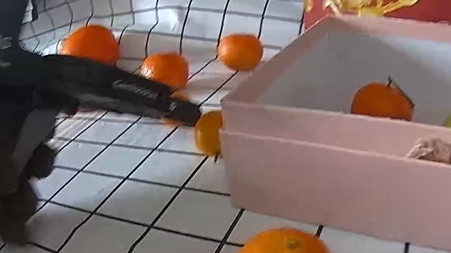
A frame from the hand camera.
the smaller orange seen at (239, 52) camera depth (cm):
40.1
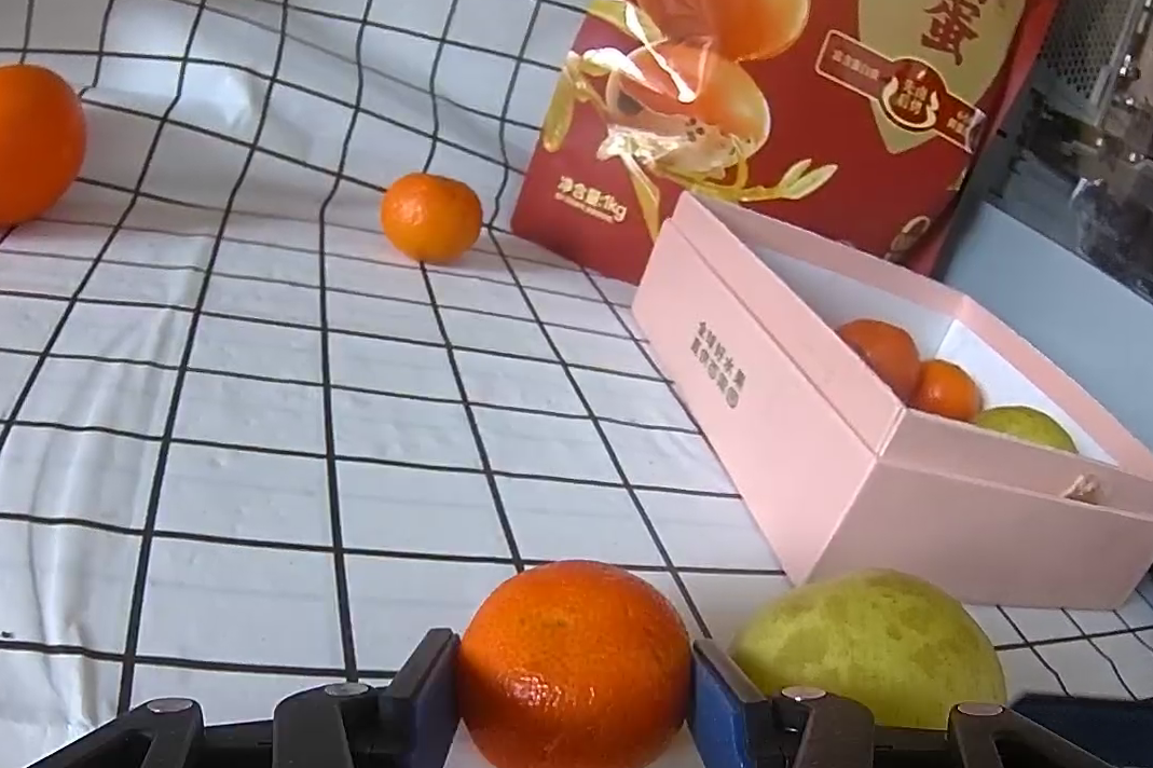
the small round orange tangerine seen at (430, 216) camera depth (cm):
34.5
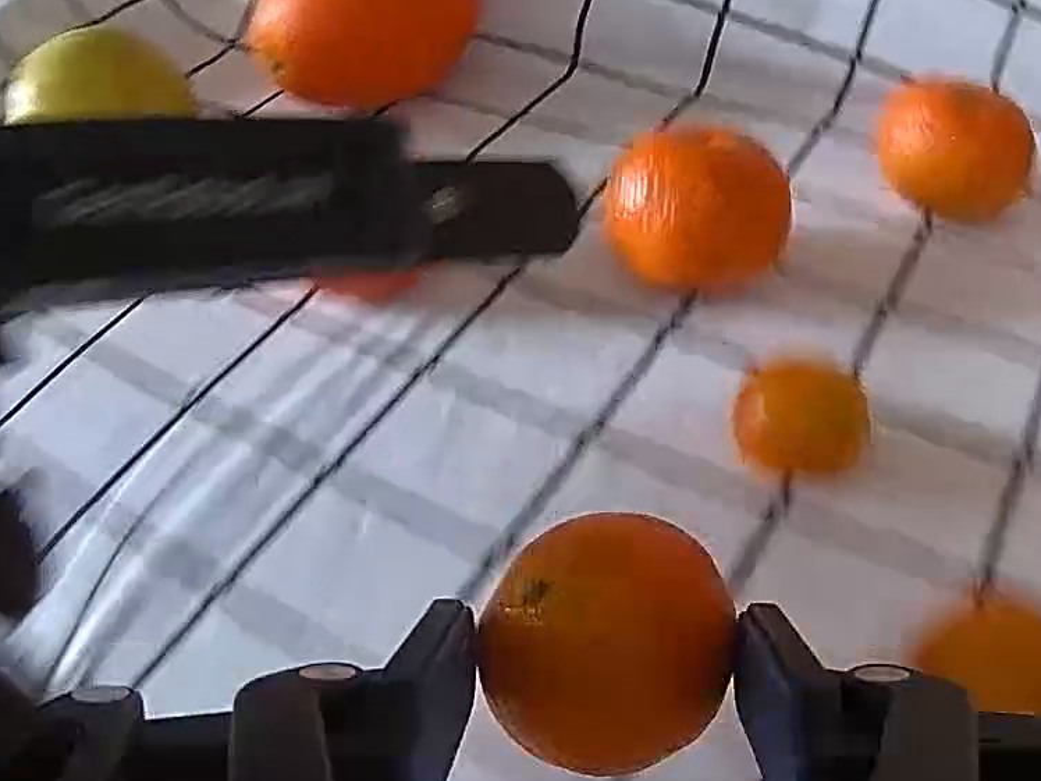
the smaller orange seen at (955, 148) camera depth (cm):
27.5
